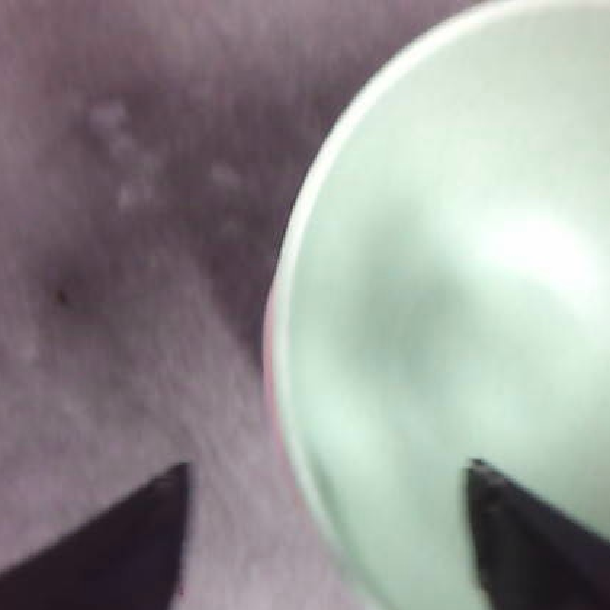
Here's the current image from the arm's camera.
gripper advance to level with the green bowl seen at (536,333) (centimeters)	11
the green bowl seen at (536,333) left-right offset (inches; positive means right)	3
